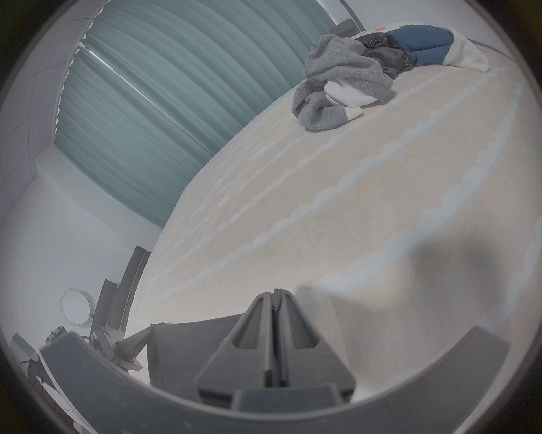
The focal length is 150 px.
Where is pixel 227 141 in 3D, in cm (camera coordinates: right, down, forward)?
(-42.8, -75.0, 131.7)

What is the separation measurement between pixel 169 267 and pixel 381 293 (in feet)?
1.49

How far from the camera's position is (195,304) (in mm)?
182

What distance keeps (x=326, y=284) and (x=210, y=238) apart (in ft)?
0.73

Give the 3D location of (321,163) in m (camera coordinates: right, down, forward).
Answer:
(0.062, -0.066, 0.166)

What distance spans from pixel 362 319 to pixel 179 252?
0.41 meters

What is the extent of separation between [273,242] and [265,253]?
0.045 ft

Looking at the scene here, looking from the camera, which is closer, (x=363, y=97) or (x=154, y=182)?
(x=363, y=97)

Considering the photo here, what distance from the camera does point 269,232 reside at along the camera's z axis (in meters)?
0.16

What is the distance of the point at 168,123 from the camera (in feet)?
3.57

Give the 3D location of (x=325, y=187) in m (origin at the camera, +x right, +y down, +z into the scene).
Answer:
(0.056, -0.031, 0.143)

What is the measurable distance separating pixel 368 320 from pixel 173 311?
30.5 centimetres

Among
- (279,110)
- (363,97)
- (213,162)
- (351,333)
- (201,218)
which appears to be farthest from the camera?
(213,162)

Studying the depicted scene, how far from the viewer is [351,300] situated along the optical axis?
78 mm

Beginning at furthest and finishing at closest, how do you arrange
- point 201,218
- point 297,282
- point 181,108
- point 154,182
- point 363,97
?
point 154,182 > point 181,108 > point 201,218 > point 363,97 > point 297,282

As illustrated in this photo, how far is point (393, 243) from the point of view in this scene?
0.08 metres

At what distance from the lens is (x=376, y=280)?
2.93 inches

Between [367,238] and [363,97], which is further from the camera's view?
[363,97]

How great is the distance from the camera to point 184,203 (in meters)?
0.73

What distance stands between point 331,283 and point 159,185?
6.996 feet

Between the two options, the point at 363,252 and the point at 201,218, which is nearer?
the point at 363,252

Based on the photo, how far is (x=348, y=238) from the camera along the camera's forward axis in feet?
0.33

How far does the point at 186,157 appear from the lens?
1.38 meters
